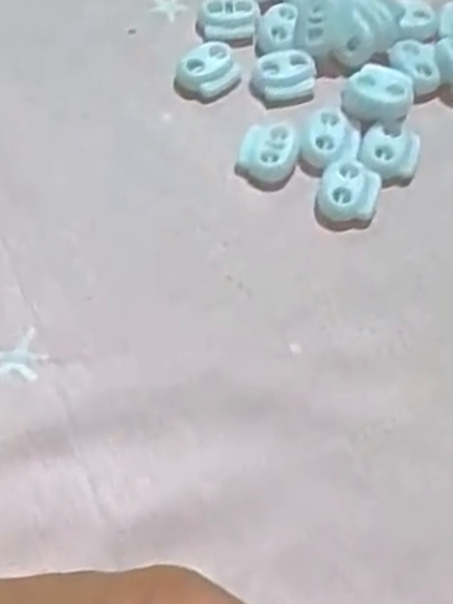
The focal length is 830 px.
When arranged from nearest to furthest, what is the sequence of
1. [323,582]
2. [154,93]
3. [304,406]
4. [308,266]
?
[323,582], [304,406], [308,266], [154,93]

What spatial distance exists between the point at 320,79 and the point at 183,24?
0.056 metres

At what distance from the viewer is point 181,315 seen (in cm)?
24.8

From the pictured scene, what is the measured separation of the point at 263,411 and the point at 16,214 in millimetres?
104

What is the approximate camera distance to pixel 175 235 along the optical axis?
26.2 centimetres

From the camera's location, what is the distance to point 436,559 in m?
0.215

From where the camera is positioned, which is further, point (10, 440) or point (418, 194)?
point (418, 194)

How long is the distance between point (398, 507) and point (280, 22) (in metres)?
0.177

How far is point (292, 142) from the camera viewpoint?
277 millimetres

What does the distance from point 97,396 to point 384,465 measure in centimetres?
8.2

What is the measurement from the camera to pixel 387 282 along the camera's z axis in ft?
0.842

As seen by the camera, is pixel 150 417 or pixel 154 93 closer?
pixel 150 417

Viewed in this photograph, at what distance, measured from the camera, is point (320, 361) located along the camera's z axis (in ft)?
0.799

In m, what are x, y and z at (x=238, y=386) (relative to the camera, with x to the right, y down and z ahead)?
(0.003, 0.024, 0.236)

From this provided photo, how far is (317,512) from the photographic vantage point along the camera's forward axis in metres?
0.219

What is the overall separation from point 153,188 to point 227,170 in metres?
0.025

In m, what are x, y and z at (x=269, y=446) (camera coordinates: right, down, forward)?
(0.012, 0.039, 0.227)

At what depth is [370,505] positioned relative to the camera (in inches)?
8.71

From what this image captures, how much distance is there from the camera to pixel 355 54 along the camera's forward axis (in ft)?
0.974

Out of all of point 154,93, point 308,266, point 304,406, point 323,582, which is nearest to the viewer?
point 323,582

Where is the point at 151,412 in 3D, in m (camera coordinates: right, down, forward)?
(-0.021, 0.031, 0.230)

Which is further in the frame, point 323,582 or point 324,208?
point 324,208
